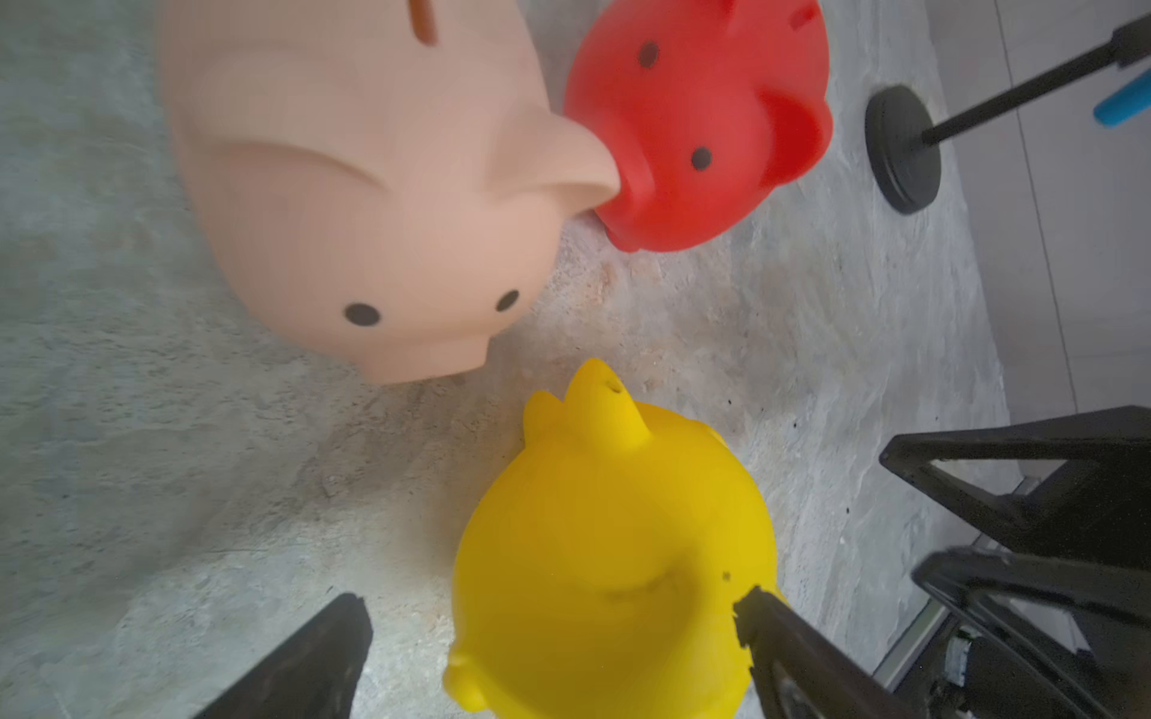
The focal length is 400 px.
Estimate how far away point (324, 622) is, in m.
0.081
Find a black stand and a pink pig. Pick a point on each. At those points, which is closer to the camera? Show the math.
Black stand: at (905, 138), depth ≈ 39.3 cm
Pink pig: at (385, 171), depth ≈ 8.1 cm
Compare the depths: 8.1 < 39.3
Answer: pink pig
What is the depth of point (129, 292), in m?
0.129
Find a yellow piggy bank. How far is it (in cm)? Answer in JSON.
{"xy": [617, 543], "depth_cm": 10.6}
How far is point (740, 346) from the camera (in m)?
0.268
